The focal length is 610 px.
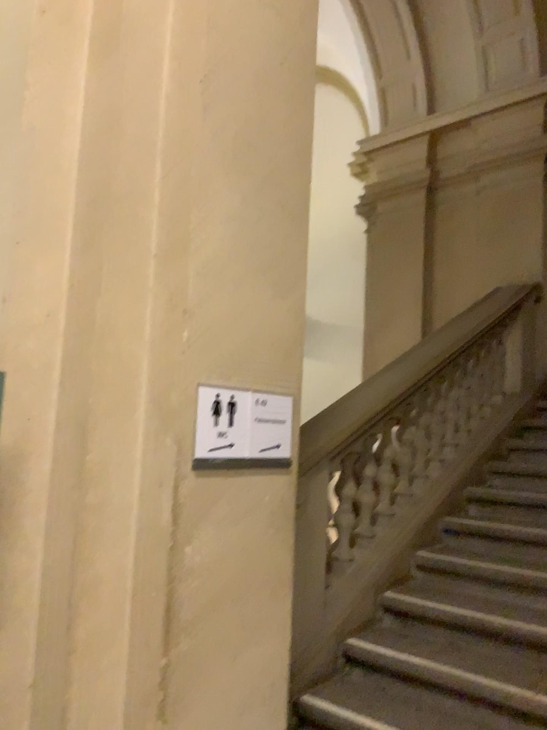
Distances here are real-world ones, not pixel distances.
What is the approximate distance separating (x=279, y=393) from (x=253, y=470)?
0.89 feet

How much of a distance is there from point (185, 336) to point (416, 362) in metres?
2.37

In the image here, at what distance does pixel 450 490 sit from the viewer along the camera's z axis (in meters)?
3.73

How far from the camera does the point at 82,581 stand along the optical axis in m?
1.61

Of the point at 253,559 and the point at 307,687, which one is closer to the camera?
the point at 253,559

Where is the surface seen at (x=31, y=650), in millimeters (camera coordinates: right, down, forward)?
(-664, 784, 1669)

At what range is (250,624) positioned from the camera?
73.5 inches

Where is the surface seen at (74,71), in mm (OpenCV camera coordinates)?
(-609, -885, 1857)

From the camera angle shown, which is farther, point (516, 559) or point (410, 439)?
point (410, 439)

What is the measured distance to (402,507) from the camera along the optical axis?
3.51 m

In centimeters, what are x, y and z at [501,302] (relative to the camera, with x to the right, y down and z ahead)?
(168, -45, 452)

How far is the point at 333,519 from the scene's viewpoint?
2.98 m

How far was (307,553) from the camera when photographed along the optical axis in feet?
8.79

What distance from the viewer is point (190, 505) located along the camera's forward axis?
171 centimetres

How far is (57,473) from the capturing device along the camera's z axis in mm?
1709

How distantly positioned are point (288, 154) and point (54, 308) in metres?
0.94

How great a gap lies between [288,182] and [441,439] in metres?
2.47

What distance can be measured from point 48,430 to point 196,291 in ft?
1.90

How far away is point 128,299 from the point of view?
1766mm

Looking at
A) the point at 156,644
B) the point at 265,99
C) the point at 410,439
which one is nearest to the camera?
the point at 156,644

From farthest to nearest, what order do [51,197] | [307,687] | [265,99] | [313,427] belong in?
1. [313,427]
2. [307,687]
3. [265,99]
4. [51,197]

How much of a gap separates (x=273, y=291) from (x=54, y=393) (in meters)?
0.75

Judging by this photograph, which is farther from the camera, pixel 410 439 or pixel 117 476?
pixel 410 439
